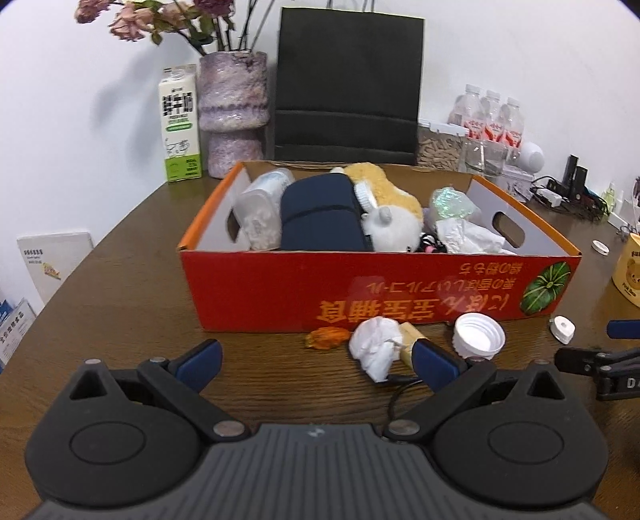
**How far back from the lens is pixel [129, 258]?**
Around 0.292 m

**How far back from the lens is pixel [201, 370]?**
Around 0.114 m

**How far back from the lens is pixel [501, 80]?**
Around 0.499 m

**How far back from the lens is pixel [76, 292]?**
Around 0.236 m

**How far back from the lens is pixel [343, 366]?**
Around 0.189 m

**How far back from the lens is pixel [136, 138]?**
Around 0.557 m

